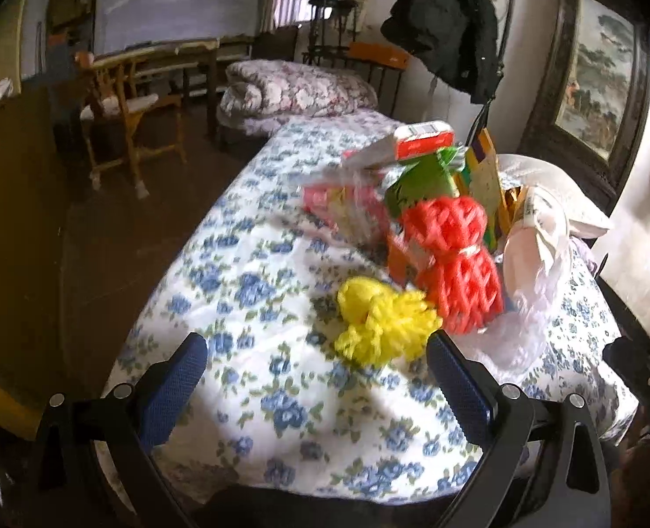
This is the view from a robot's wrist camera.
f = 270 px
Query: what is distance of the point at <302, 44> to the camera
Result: Roughly 203.6 centimetres
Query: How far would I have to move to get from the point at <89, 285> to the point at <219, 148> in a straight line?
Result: Roughly 115.4 centimetres
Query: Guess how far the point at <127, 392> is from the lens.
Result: Roughly 6.1 centimetres
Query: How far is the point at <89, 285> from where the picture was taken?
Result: Roughly 67.4 centimetres
